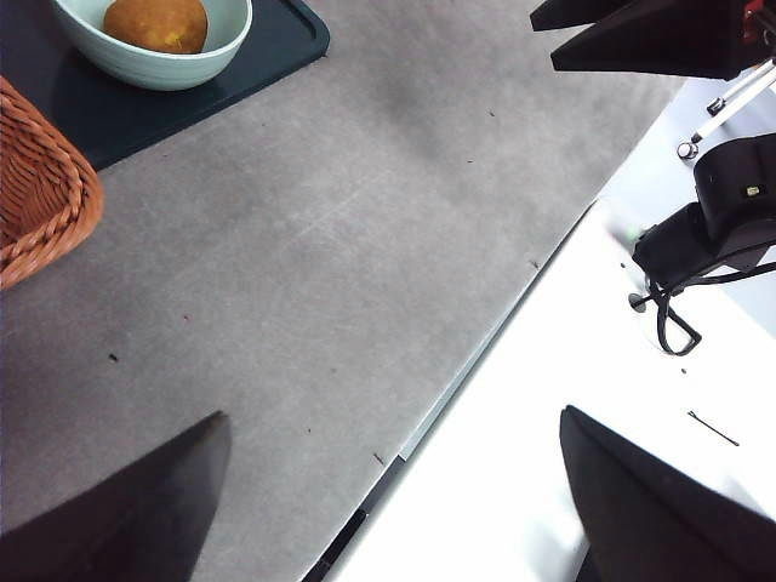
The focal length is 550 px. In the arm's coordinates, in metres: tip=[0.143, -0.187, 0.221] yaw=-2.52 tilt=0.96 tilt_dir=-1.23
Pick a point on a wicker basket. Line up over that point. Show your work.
Wicker basket: at (50, 184)
Where the gripper would land: (255, 543)
Offset right in the image ≈ -0.128 m
Offset up in the image ≈ 0.146 m
Image right, in the arm's axes = (cos(yaw), sin(yaw)) = (cos(-2.52), sin(-2.52)) = (-0.813, -0.582)
Image up, in the arm's axes = (-sin(yaw), cos(yaw)) = (0.582, -0.813)
Move = offset right × image right + offset up × image up = -0.128 × (-0.813, -0.582) + 0.146 × (0.582, -0.813) = (0.189, -0.044) m
Target = tip + move = (0.143, -0.187) + (0.189, -0.044) = (0.332, -0.231) m
Distance to move = √(0.189² + (-0.044)²) = 0.194 m
Lined up to begin with (within 0.02 m)? 0.194 ≥ 0.02, so no
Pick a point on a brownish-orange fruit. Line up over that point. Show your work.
Brownish-orange fruit: at (154, 24)
Where the gripper would land: (255, 543)
Offset right in the image ≈ -0.109 m
Offset up in the image ≈ 0.279 m
Image right, in the arm's axes = (cos(yaw), sin(yaw)) = (cos(-2.52), sin(-2.52)) = (-0.813, -0.582)
Image up, in the arm's axes = (-sin(yaw), cos(yaw)) = (0.582, -0.813)
Move = offset right × image right + offset up × image up = -0.109 × (-0.813, -0.582) + 0.279 × (0.582, -0.813) = (0.251, -0.163) m
Target = tip + move = (0.143, -0.187) + (0.251, -0.163) = (0.394, -0.350) m
Distance to move = √(0.251² + (-0.163)²) = 0.299 m
Lined up to begin with (within 0.02 m)? 0.299 ≥ 0.02, so no
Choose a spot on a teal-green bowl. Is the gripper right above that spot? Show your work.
Teal-green bowl: at (149, 69)
Where the gripper would land: (255, 543)
Offset right in the image ≈ -0.105 m
Offset up in the image ≈ 0.249 m
Image right, in the arm's axes = (cos(yaw), sin(yaw)) = (cos(-2.52), sin(-2.52)) = (-0.813, -0.582)
Image up, in the arm's axes = (-sin(yaw), cos(yaw)) = (0.582, -0.813)
Move = offset right × image right + offset up × image up = -0.105 × (-0.813, -0.582) + 0.249 × (0.582, -0.813) = (0.230, -0.141) m
Target = tip + move = (0.143, -0.187) + (0.230, -0.141) = (0.373, -0.328) m
Distance to move = √(0.230² + (-0.141)²) = 0.270 m
Lined up (within 0.02 m)? 0.270 ≥ 0.02, so no
